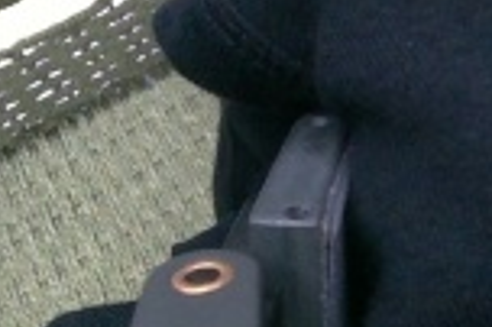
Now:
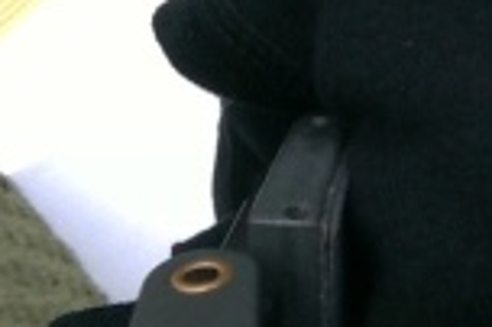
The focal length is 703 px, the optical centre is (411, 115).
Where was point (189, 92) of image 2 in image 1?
out of view
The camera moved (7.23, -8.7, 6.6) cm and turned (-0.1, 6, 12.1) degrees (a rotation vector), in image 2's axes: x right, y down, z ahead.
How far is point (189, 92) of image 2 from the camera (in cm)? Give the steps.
In image 1: out of view, so can't triangulate
Estimated depth ≈ 39.0 cm
